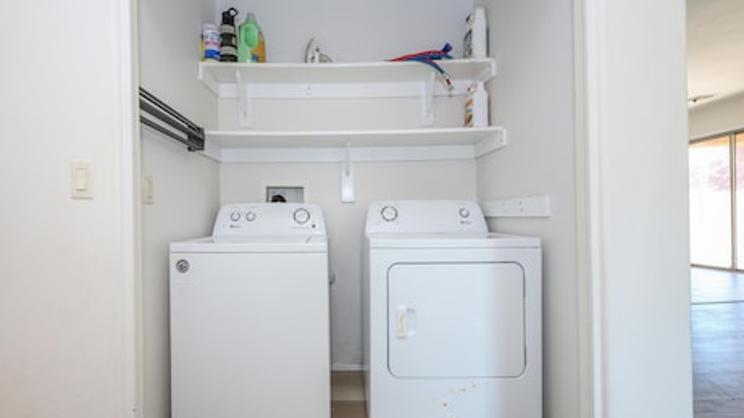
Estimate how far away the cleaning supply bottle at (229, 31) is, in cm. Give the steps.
Edges: (228, 7), (228, 61)
Actual span ≈ 28.1 cm
Apparent span = 61 − 7 = 54 px
Focal length ≈ 410 px
Distance from the camera = focal length × actual span / apparent span = 410 × 28.1 / 54 = 213.4 cm
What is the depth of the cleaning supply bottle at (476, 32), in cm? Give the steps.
Edges: (477, 6), (477, 58)
Actual span ≈ 26.5 cm
Apparent span = 58 − 6 = 52 px
Distance from the camera = focal length × actual span / apparent span = 410 × 26.5 / 52 = 208.9 cm
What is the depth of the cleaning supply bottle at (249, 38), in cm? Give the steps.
Edges: (249, 12), (249, 62)
Actual span ≈ 26.1 cm
Apparent span = 62 − 12 = 50 px
Distance from the camera = focal length × actual span / apparent span = 410 × 26.1 / 50 = 214.0 cm
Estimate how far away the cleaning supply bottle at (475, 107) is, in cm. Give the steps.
Edges: (477, 81), (477, 128)
Actual span ≈ 23.4 cm
Apparent span = 128 − 81 = 47 px
Distance from the camera = focal length × actual span / apparent span = 410 × 23.4 / 47 = 204.1 cm
